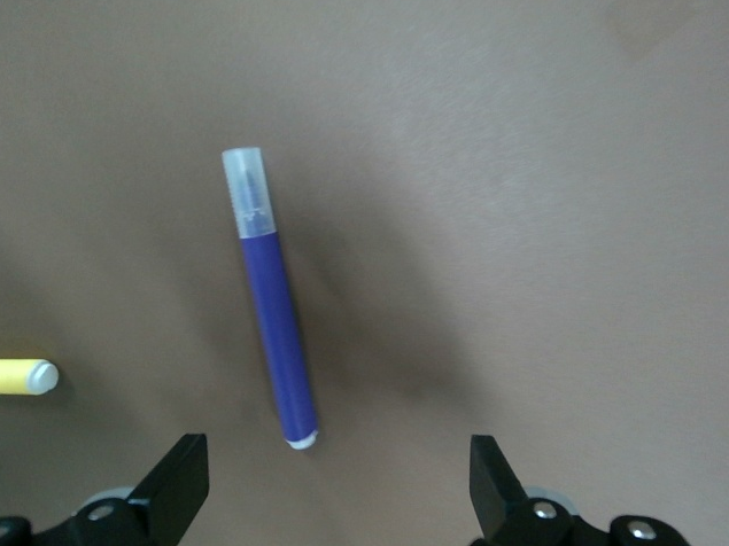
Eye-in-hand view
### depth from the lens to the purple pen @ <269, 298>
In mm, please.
190 mm

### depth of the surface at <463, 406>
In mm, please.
205 mm

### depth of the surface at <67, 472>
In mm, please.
224 mm

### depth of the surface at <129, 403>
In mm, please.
214 mm

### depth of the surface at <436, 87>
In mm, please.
178 mm

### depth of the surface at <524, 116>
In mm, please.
179 mm

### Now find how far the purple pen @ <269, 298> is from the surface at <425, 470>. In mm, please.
112 mm

